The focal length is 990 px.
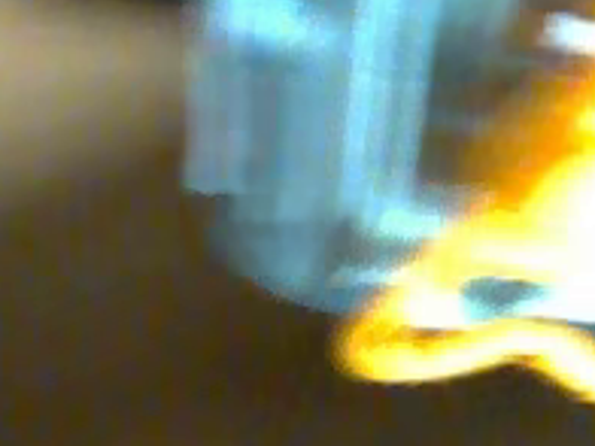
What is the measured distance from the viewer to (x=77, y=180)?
0.482ft

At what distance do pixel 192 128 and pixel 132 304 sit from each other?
32 mm

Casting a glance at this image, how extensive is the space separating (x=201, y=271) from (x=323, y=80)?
0.086 m

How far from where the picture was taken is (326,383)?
15.1 centimetres

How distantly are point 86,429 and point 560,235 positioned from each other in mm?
113

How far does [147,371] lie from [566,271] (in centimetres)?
10.6

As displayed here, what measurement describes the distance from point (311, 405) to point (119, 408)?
0.035 metres

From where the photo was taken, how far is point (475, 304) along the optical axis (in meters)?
0.071

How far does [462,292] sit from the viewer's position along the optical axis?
0.234ft

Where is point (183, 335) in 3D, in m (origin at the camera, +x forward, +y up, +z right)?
(0.161, -0.019, -0.019)

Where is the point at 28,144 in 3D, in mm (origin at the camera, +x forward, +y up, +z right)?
(143, 12, -40)

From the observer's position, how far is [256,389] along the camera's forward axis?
0.156 metres

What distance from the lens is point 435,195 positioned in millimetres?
71

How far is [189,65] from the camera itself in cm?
13.9

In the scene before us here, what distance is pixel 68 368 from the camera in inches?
6.44

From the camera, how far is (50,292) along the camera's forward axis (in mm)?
156

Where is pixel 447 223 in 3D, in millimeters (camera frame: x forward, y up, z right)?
(71, 0, 10)
